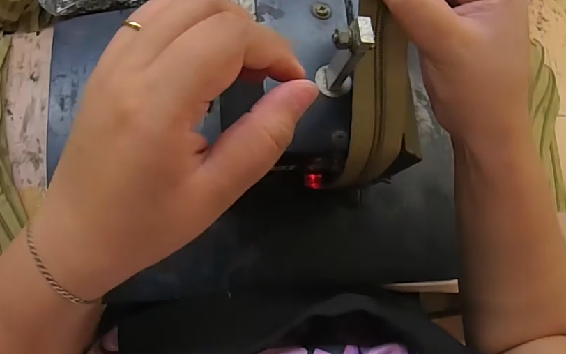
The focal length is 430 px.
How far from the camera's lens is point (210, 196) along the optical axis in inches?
6.55

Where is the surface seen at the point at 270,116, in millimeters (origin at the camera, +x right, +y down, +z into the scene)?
(-4, -24, 168)

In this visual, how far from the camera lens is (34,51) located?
403 millimetres

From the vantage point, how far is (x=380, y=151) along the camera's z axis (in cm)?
24.5

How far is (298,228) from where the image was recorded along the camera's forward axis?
15.09 inches

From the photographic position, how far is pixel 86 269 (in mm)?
168

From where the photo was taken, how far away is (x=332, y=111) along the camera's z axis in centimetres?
24.9

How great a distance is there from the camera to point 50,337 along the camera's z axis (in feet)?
0.649

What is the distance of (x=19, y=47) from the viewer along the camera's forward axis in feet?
1.323

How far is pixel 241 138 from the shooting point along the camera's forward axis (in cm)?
16.6
